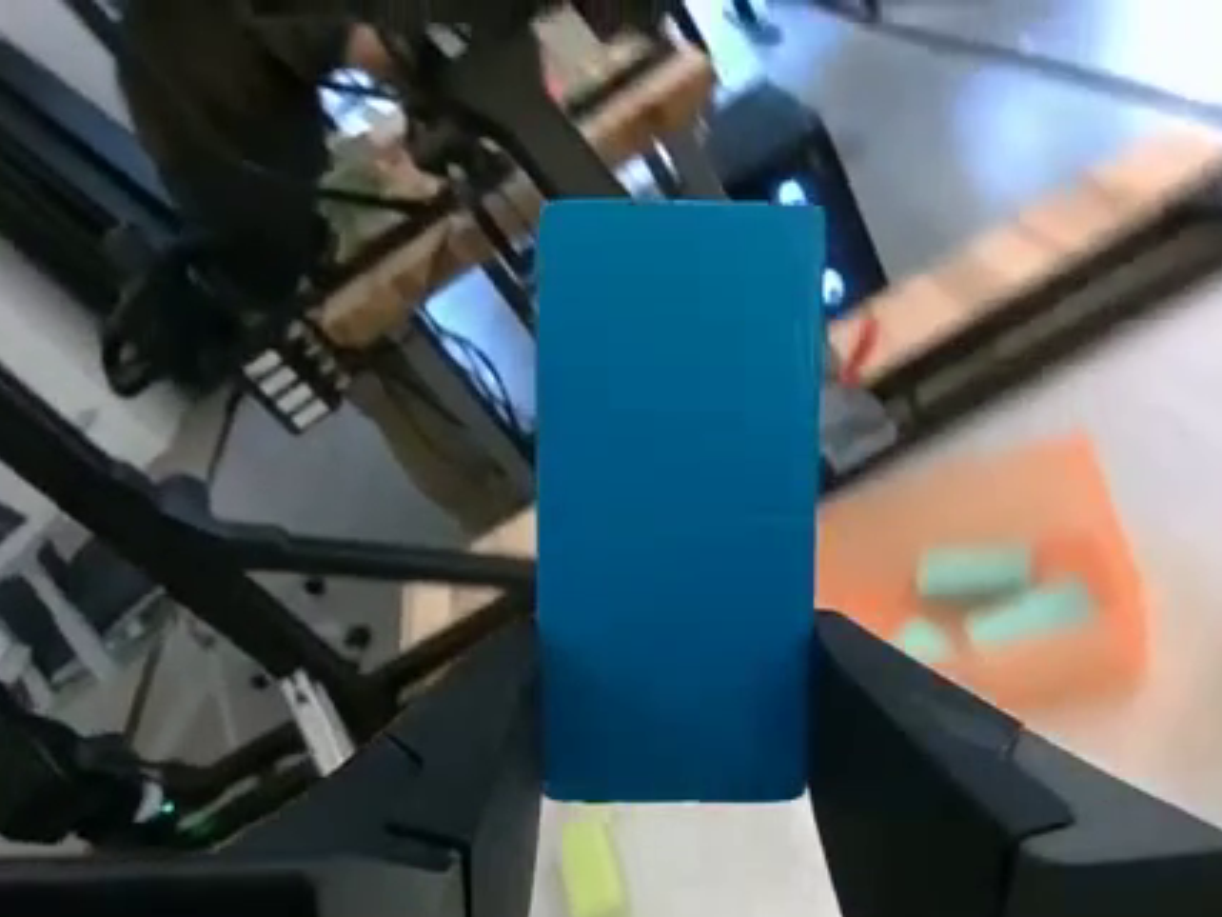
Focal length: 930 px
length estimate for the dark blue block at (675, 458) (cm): 6.4
